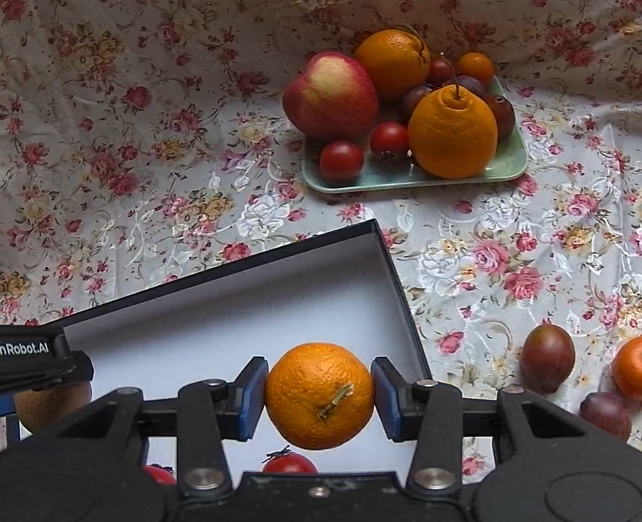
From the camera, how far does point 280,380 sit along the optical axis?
0.122m

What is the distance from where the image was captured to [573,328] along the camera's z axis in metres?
0.221

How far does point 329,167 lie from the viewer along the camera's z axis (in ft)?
0.970

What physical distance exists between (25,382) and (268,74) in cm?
33.4

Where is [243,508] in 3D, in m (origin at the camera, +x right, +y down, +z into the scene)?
(-0.012, 0.037, 0.050)

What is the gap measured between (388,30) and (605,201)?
0.230m

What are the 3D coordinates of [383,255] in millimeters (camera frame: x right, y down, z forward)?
(38, -3, 235)

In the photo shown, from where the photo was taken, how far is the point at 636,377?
17.2 cm

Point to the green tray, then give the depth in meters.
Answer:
[416, 176], 0.298 meters

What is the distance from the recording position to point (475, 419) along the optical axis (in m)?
0.085

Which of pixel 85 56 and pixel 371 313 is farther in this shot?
pixel 85 56

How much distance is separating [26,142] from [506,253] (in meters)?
0.437

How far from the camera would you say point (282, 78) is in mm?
355

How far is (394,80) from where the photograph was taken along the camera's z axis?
0.302 m

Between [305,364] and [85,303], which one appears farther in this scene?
[85,303]

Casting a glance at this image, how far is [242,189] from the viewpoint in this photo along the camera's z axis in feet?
1.096

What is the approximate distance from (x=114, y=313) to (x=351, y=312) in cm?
17.2

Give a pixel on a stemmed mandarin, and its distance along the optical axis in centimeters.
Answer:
(319, 396), 11.5 centimeters
